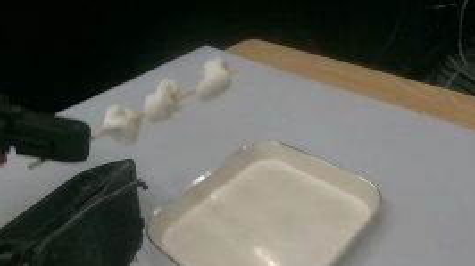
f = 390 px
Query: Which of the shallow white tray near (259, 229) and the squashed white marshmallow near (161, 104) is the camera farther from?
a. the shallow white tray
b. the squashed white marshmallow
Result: a.
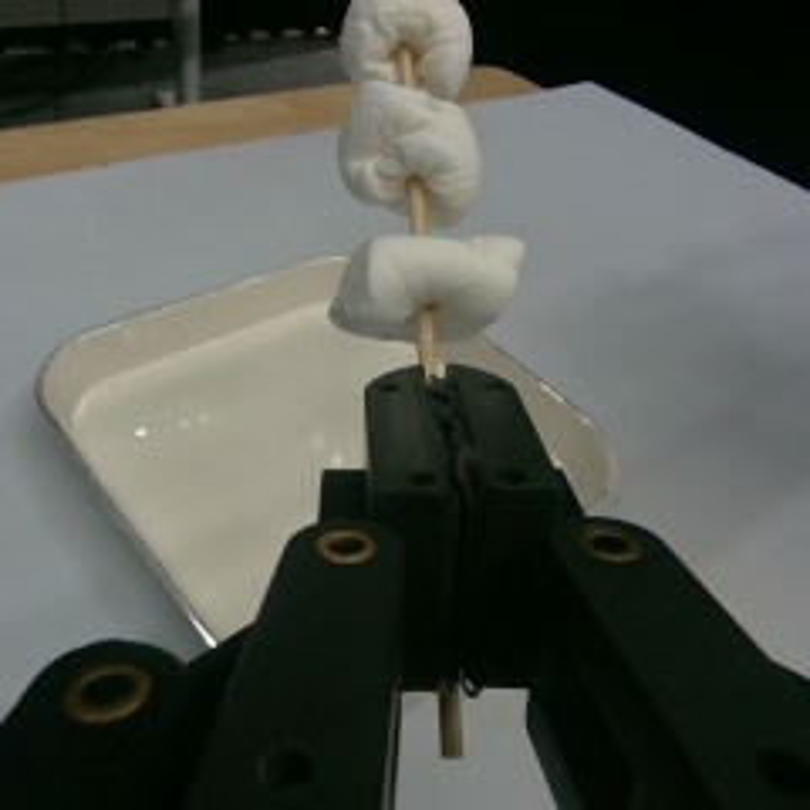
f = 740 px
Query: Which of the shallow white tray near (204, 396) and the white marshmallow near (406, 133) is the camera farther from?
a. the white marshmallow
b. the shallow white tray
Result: b.
